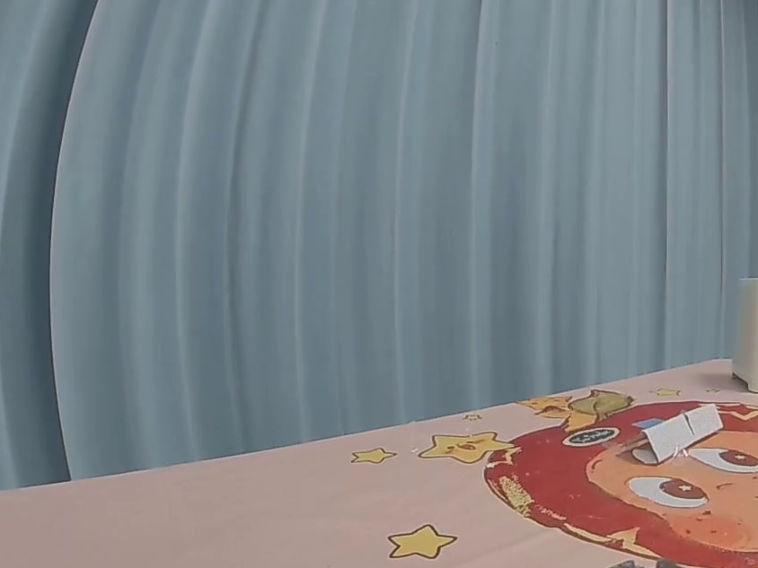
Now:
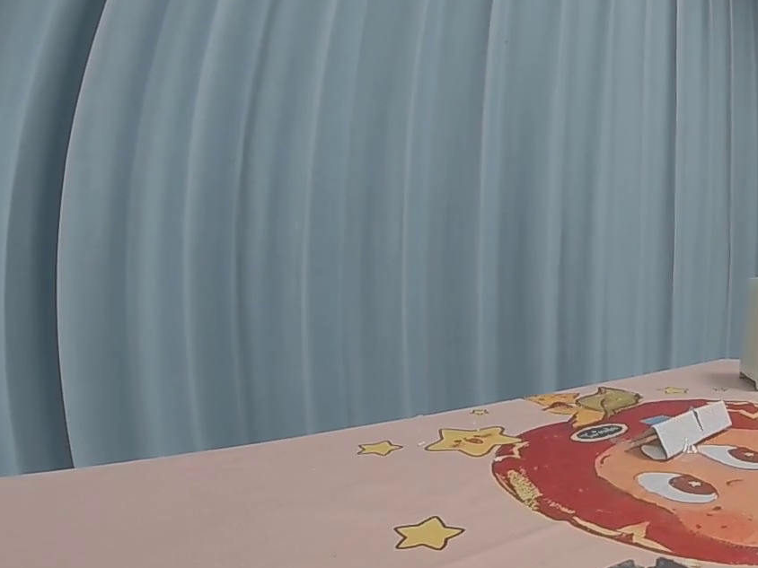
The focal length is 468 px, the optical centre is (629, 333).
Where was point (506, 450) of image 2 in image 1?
[498, 456]
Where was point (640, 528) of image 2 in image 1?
[631, 534]
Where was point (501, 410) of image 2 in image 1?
[494, 415]
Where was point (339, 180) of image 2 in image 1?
[330, 186]
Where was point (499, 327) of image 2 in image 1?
[493, 330]
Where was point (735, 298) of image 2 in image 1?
[728, 298]
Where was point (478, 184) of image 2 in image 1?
[469, 187]
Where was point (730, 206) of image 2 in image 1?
[722, 205]
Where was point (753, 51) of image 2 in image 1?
[744, 50]
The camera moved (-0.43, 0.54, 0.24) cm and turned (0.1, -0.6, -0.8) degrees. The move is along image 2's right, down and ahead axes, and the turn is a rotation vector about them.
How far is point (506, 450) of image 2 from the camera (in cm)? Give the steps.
Match in image 1: (498, 456)
Lens distortion: small
Corrected for the turn = (498, 456) rotated by (-0.1, 0.6, 0.8) degrees = (502, 455)
Parallax in y = 455 - 450 = 5 px, too small to triangulate
Depth by eye ~ 37.0 cm
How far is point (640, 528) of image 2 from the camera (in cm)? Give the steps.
Match in image 1: (631, 534)
Lens distortion: too large to triangulate
Depth by eye ~ 25.1 cm
